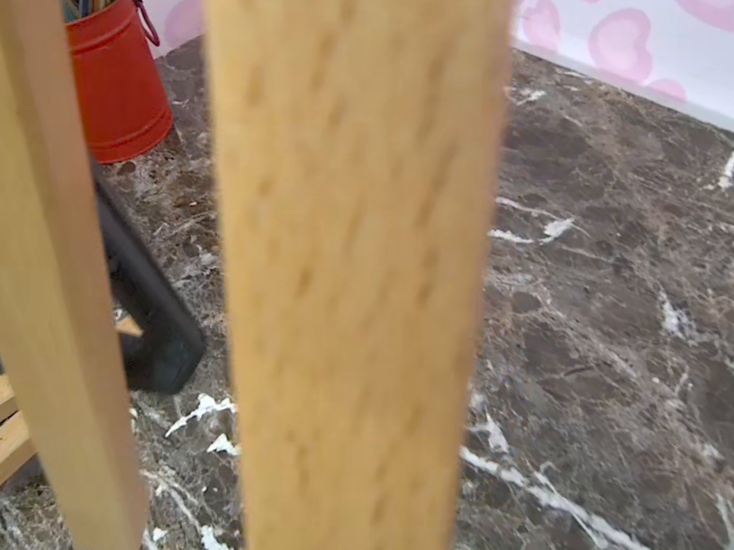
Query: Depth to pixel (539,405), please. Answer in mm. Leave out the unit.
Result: 330
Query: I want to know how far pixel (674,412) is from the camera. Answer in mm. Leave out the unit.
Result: 323
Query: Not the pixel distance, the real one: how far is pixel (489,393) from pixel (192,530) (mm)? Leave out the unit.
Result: 167
